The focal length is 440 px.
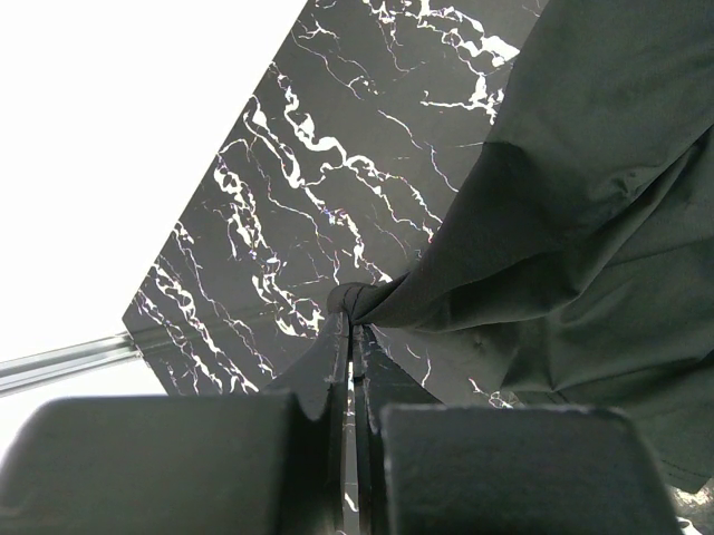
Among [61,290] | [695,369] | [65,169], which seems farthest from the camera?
[61,290]

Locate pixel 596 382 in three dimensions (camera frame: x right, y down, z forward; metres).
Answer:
(0.170, 0.080, 0.308)

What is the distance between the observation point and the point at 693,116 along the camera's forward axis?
260 millimetres

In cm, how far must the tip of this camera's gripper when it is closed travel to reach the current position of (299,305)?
29.0

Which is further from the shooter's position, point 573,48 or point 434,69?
point 434,69

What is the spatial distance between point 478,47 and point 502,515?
360 millimetres

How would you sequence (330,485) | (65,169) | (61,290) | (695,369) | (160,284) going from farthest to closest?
(160,284) > (61,290) > (65,169) > (695,369) > (330,485)

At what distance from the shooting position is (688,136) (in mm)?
261

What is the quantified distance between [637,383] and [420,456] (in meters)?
0.33

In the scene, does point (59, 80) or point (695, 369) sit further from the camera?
point (59, 80)

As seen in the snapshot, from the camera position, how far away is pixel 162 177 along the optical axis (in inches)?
17.67

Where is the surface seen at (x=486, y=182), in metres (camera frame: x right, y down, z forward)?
(0.091, -0.063, 0.306)

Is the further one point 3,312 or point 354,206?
point 3,312

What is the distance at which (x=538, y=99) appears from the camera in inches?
11.80

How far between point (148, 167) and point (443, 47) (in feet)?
0.97

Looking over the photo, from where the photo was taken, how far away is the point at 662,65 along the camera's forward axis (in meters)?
0.27

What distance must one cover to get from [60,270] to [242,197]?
0.667 ft

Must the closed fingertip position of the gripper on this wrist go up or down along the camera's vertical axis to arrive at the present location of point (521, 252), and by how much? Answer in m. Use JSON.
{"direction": "up", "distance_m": 0.032}

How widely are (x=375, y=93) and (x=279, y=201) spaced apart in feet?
0.46

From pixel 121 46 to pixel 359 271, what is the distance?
10.11 inches

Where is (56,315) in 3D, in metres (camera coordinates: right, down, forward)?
(-0.349, 0.051, 0.496)

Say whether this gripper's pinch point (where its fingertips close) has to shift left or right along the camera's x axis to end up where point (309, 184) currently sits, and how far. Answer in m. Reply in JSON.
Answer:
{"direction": "left", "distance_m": 0.045}

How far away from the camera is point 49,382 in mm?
524

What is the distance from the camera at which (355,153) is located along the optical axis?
0.39 meters

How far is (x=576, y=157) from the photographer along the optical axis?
29.0cm

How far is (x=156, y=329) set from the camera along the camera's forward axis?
55.0cm

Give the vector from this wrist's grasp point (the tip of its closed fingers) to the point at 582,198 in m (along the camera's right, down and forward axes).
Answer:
(0.152, -0.068, 0.139)
